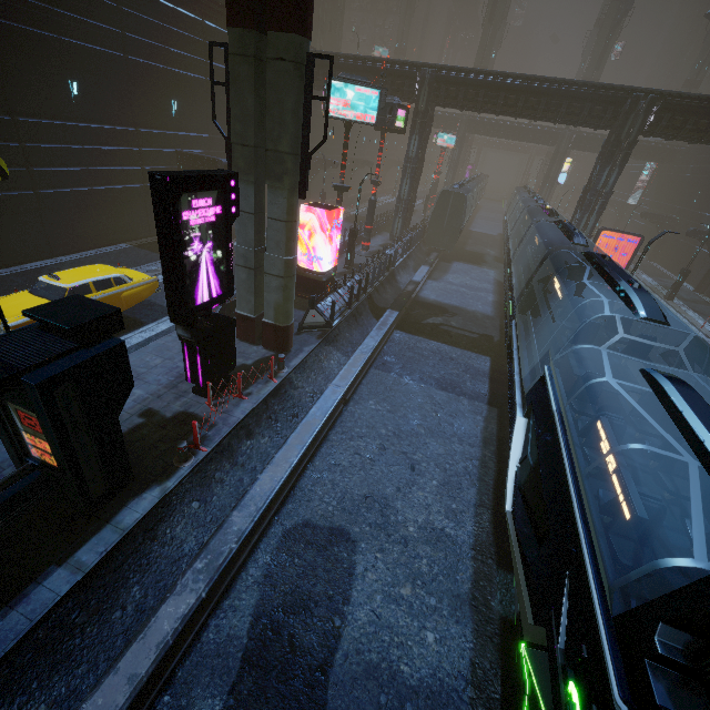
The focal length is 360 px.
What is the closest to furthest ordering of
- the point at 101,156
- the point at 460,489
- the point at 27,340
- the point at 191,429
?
the point at 27,340
the point at 191,429
the point at 460,489
the point at 101,156

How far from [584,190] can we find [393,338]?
70.1ft

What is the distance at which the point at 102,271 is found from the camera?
39.8ft

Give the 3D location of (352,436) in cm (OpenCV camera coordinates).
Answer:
(-9, 269, 1170)

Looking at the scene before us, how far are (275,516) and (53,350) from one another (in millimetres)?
5948

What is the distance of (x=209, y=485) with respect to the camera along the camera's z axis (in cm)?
880

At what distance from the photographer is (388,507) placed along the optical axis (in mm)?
9617

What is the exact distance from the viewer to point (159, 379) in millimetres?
11039

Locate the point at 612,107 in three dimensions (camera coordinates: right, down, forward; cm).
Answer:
(1610, -1547, 2216)

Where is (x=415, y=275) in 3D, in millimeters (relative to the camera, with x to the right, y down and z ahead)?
(4258, -5586, 25000)

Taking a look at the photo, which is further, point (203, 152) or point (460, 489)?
point (203, 152)

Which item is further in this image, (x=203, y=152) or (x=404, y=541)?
(x=203, y=152)

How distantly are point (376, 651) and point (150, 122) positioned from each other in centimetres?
2651

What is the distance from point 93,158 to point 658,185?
6184cm

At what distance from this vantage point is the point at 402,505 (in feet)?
32.0

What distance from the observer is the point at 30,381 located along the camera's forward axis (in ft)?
17.7

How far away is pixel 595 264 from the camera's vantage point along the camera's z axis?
1056cm

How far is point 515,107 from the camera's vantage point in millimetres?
24078

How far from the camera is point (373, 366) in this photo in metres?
15.5

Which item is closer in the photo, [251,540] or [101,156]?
[251,540]

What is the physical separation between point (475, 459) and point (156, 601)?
920 centimetres

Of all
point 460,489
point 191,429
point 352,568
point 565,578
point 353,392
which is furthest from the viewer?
point 353,392

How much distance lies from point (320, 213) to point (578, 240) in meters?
25.3
